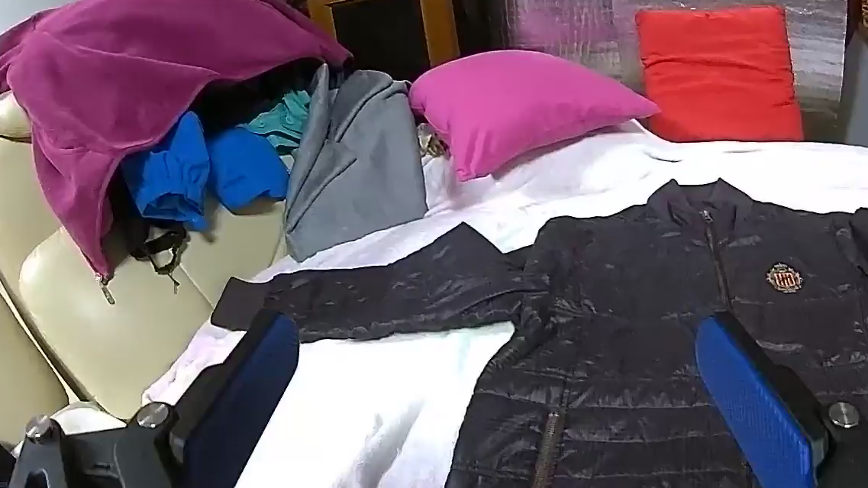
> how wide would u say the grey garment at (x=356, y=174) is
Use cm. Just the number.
23.9
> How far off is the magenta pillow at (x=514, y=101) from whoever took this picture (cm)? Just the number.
78.2
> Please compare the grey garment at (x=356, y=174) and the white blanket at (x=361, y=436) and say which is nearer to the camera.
white blanket
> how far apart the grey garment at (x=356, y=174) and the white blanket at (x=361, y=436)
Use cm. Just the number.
51.3
